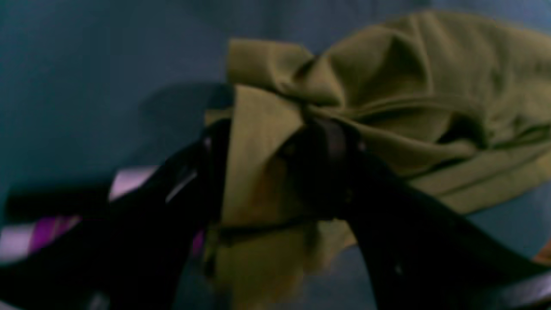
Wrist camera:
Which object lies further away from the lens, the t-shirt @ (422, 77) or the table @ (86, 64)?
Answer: the t-shirt
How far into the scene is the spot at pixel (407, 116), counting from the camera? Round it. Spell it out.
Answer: six inches
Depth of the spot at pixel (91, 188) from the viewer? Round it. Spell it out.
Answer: four inches
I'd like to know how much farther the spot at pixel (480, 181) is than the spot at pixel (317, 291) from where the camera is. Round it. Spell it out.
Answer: one inch
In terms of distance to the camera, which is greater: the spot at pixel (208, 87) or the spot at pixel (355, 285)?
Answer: the spot at pixel (355, 285)
